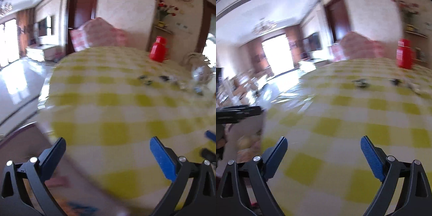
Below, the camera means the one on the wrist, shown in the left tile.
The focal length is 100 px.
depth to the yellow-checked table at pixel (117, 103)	28.8 cm
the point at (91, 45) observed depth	107.5 cm
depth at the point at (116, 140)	20.5 cm
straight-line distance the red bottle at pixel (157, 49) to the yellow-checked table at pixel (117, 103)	73.9 cm
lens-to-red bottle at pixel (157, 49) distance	69.0 cm
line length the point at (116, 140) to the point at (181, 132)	19.7 cm
